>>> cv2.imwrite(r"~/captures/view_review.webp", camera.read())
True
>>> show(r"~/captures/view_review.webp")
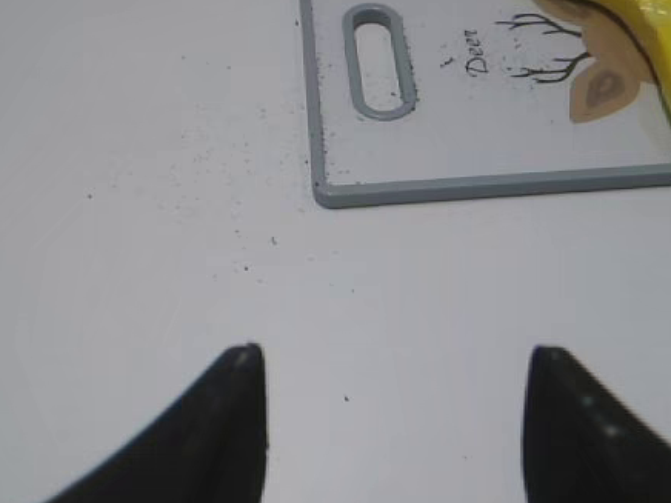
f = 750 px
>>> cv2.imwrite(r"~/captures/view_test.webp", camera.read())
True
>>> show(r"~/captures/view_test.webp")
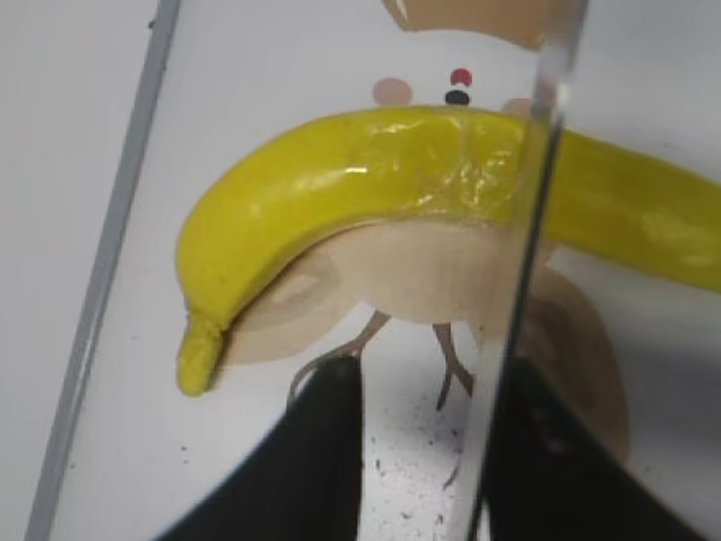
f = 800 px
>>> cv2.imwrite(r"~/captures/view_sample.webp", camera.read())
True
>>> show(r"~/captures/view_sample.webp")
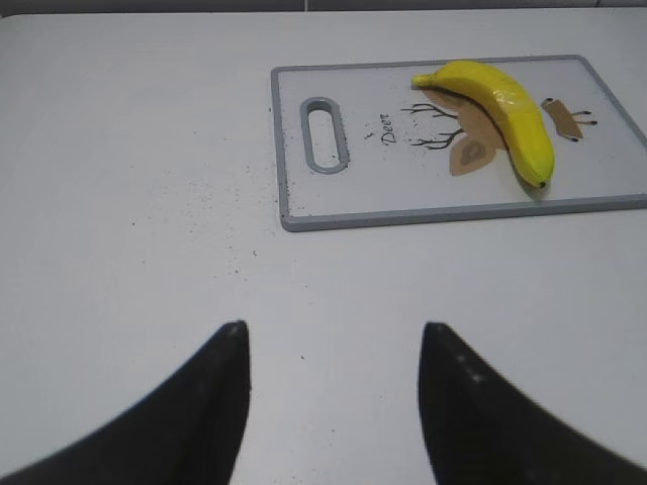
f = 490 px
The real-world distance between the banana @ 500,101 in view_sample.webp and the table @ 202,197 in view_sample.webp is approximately 0.287 m.
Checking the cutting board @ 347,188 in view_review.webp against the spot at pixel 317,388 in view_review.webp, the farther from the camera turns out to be the cutting board @ 347,188 in view_review.webp.
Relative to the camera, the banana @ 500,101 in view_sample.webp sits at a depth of 0.462 m.
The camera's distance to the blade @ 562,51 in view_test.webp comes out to 0.242 m.
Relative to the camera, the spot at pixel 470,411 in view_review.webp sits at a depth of 0.347 m.
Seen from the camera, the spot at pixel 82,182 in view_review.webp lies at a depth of 0.441 m.
